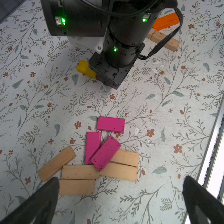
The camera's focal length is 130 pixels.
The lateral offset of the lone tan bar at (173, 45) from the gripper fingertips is 142 millimetres to the right.
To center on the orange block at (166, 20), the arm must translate right.
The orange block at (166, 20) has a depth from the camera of 365 millimetres.
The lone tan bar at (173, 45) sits 335 millimetres from the camera.
